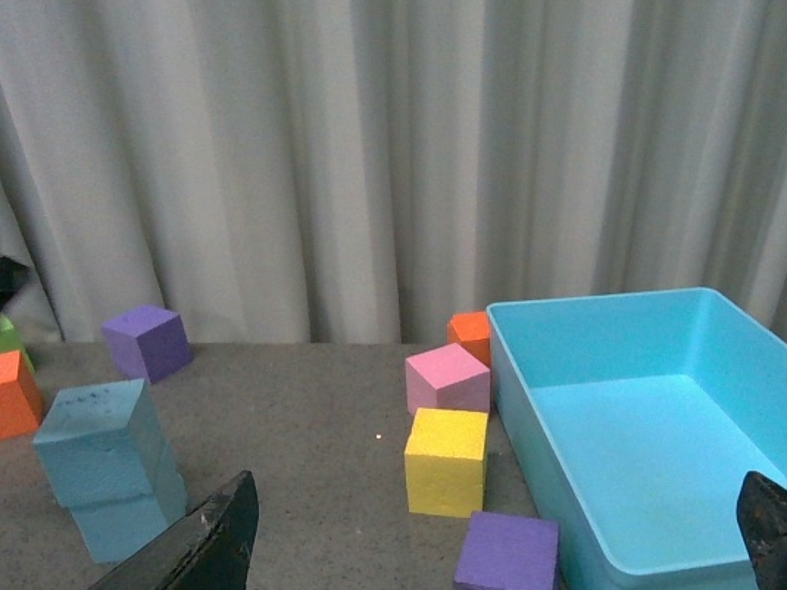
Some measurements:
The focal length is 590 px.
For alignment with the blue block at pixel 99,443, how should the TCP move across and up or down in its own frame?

Left 22.7 cm and down 16.7 cm

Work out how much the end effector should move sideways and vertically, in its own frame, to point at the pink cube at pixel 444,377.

Left 0.3 cm and down 21.2 cm

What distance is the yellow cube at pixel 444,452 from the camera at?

43.1 cm

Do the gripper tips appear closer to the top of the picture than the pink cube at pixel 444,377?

No

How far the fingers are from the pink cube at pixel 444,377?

42.8 cm

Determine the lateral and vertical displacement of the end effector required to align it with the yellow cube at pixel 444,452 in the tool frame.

Left 0.3 cm and down 20.7 cm

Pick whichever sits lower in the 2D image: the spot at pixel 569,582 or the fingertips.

The spot at pixel 569,582

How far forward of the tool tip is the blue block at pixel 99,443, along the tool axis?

22.0 cm

